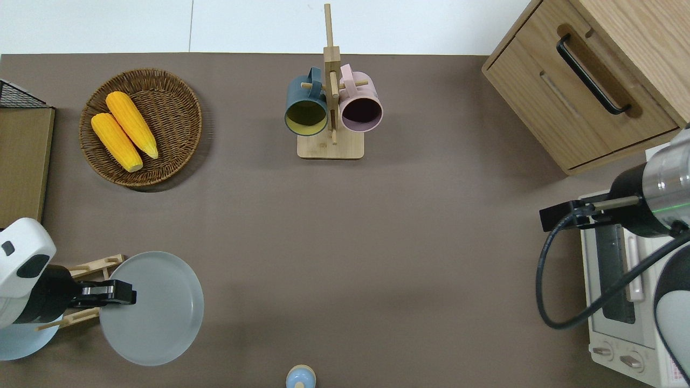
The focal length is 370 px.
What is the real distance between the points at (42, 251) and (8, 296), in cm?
5.7
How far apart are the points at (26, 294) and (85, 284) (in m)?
0.075
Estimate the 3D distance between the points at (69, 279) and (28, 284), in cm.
5.9
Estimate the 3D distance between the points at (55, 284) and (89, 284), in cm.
4.2
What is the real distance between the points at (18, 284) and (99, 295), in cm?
11.8
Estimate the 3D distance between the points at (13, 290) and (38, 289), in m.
0.035
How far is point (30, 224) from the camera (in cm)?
44.9
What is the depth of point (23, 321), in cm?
45.7
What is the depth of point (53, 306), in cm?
47.1
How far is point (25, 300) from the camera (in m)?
0.434
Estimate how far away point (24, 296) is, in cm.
43.3
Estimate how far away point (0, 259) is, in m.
0.423
